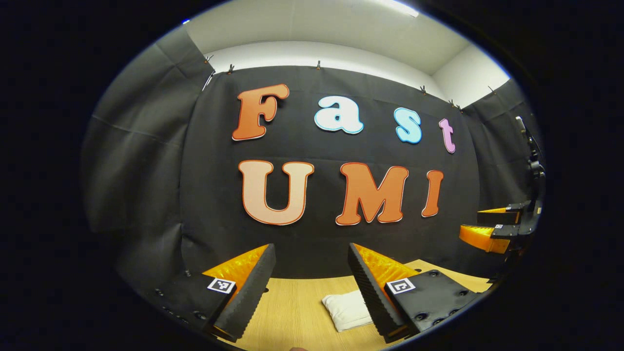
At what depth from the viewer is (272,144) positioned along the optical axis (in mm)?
424

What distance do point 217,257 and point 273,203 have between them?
0.305 m

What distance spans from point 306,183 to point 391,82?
55.6cm

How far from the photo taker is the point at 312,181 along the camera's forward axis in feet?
1.430

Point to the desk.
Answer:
[292, 304]

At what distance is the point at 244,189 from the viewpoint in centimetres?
40.7

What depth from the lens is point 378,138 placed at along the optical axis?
17.59 inches

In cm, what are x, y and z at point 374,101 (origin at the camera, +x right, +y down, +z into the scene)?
(21.7, -30.0, 44.7)

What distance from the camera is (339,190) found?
1.468 feet

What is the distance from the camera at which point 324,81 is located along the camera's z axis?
45.0 centimetres

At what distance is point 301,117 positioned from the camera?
43.9 centimetres

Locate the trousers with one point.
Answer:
(346,308)

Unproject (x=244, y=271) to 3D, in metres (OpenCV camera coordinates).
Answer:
(-0.048, 0.076, 0.086)

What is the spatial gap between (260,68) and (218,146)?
35.6cm

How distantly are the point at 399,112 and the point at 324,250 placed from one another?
1.925ft

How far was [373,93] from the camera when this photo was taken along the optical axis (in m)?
0.447
